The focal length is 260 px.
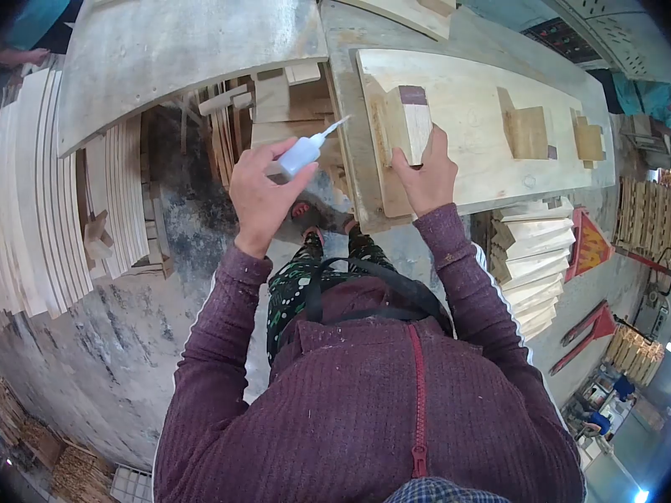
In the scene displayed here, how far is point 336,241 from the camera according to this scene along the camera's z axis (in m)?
1.270

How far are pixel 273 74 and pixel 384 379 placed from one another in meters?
0.607

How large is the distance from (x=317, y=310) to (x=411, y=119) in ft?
0.906

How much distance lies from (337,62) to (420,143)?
0.704 feet

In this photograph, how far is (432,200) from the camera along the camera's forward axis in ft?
0.992

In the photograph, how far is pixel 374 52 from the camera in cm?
32.7

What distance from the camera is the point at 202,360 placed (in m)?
0.273

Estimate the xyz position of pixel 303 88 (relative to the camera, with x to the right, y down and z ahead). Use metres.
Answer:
(-0.078, -0.399, 0.538)

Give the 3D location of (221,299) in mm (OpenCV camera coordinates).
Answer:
(-142, 60, 297)

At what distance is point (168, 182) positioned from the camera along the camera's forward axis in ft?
3.483

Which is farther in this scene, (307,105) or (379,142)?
(307,105)

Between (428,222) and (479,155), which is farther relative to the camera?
(479,155)

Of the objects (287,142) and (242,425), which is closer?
(242,425)

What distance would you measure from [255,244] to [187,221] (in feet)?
3.437

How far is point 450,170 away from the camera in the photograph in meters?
0.296

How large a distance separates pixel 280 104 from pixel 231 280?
43.8cm

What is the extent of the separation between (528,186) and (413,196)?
0.390m

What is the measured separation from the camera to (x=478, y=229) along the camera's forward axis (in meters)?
1.364

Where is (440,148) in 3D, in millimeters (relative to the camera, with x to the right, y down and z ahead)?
(132, -128, 286)

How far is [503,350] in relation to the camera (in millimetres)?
266

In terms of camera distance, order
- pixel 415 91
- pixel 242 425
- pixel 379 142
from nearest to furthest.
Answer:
pixel 242 425 → pixel 415 91 → pixel 379 142

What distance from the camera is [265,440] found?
0.472ft

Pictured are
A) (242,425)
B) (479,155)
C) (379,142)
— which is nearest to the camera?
(242,425)
